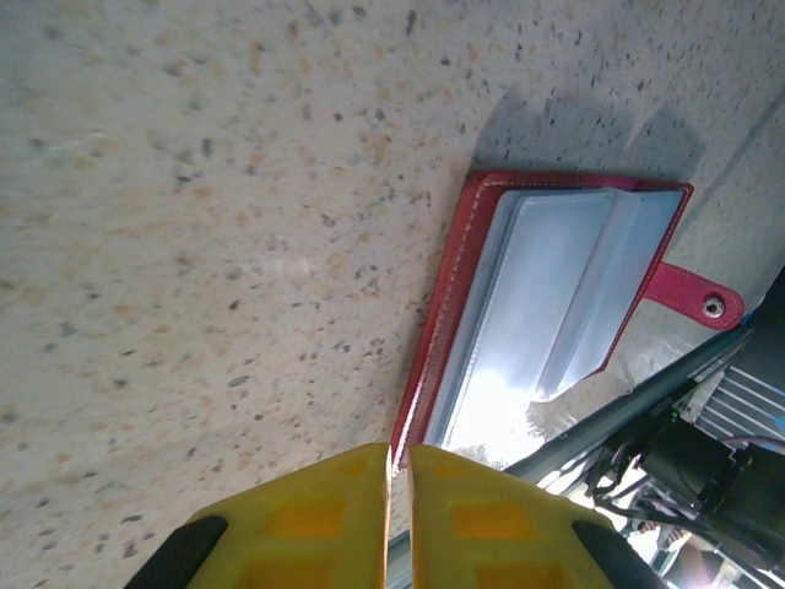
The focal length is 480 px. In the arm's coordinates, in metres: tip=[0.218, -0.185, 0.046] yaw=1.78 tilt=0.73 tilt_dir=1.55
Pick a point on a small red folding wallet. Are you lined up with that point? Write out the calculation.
Small red folding wallet: pixel (696, 297)
Where the gripper would land if lowered straight down: (299, 367)
Gap right in the image ≈ 0.198 m
Gap up in the image ≈ -0.057 m (measured in the arm's xy plane; from this camera angle, the point appears above the landing spot)
Image right, in the arm's axes = (cos(yaw), sin(yaw)) = (cos(1.78), sin(1.78)) = (-0.208, 0.978)
Image up, in the arm's axes = (-sin(yaw), cos(yaw)) = (-0.978, -0.208)
Move = gap right × image right + gap up × image up = 0.198 × (-0.208, 0.978) + (-0.057) × (-0.978, -0.208) = (0.015, 0.206) m
New position = tip + move = (0.218, -0.185) + (0.015, 0.206) = (0.233, 0.021) m
Length of the move = √(0.015² + 0.206²) = 0.207 m
Lined up (within 0.02 m)? 0.207 ≥ 0.02, so no
